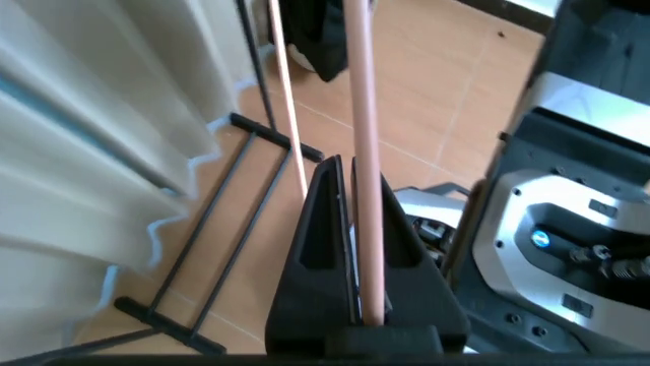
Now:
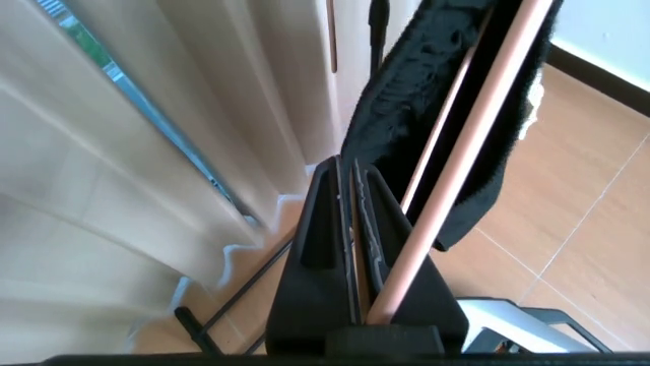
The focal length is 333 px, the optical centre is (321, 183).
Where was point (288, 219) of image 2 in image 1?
[205, 181]
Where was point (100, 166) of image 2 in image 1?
out of view
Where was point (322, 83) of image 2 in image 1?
[194, 28]
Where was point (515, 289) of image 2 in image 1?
[416, 178]
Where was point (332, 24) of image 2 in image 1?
out of view
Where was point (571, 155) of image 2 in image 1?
[439, 57]
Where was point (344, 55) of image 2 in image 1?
out of view
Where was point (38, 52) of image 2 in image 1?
out of view
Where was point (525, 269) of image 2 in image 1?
[423, 163]
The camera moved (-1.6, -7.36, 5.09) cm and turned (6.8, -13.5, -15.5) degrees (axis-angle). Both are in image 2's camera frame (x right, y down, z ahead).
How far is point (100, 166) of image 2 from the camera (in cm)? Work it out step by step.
In image 1: out of view, so can't triangulate
Depth ≈ 63.8 cm
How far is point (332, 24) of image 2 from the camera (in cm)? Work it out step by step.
In image 1: out of view, so can't triangulate
Depth ≈ 82.2 cm
